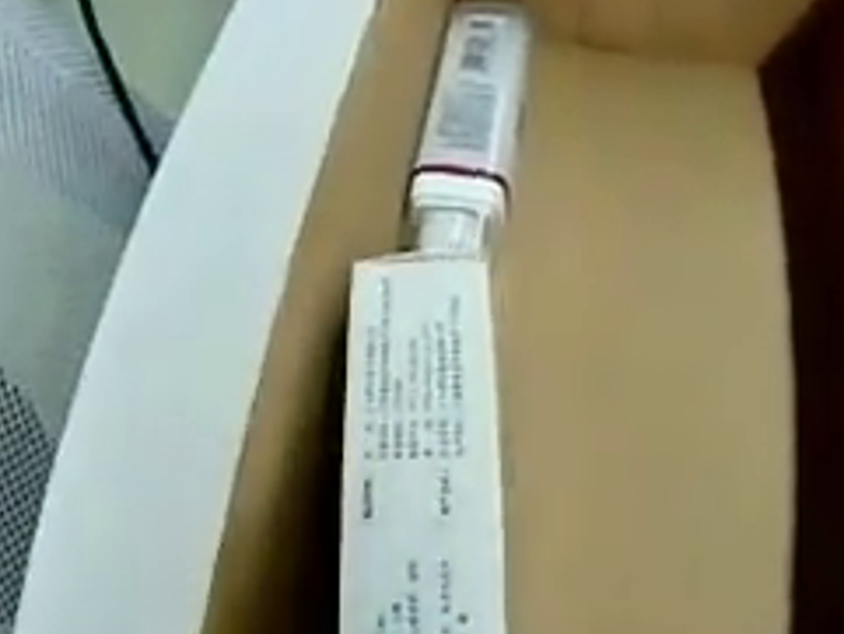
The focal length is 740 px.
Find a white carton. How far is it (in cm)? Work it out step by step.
Position in the image: (425, 499)
Endpoints: (341, 580), (502, 577)
Apparent size = sqrt((502 - 341)**2 + (580 - 577)**2) = 161 px
Actual size ~ 2.7 cm
Distance = focal length * actual size / apparent size = 740 * 2.7 / 161 = 12.4 cm
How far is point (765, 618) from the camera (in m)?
0.178
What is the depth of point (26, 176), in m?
0.235
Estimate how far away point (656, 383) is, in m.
0.209
